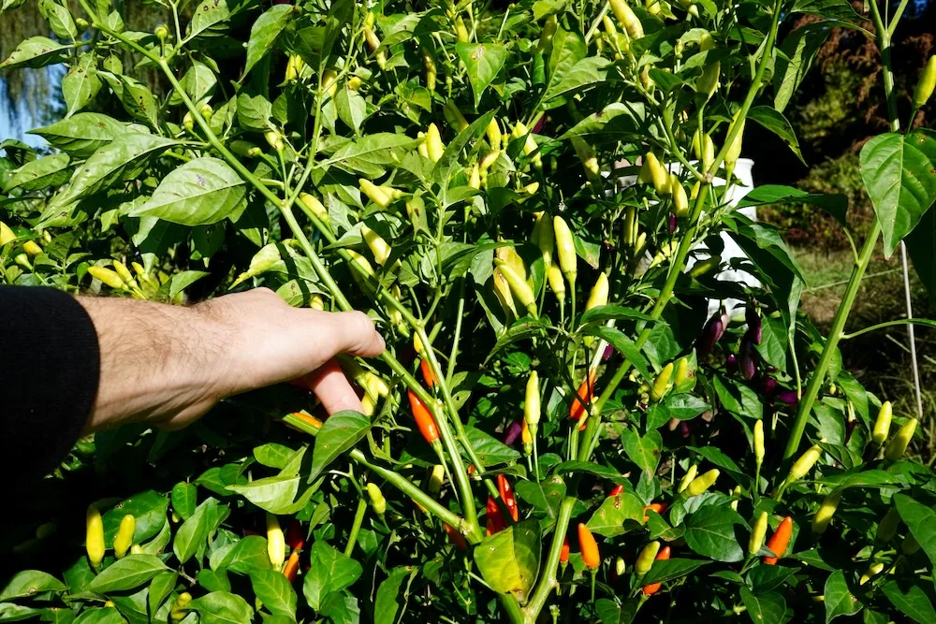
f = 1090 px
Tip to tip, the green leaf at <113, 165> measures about 77 mm.
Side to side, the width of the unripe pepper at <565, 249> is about 11 mm.
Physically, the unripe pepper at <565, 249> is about 44 mm in length.
